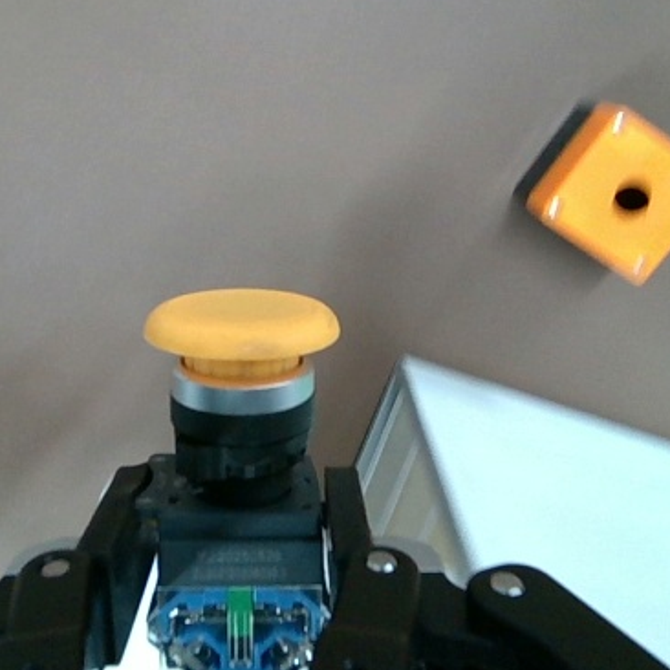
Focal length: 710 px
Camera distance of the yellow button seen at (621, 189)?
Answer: 41.6 centimeters
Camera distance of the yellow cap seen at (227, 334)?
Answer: 14.5 centimeters
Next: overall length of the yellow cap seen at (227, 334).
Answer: 4.1 centimeters
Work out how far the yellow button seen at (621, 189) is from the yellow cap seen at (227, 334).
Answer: 34.8 centimeters
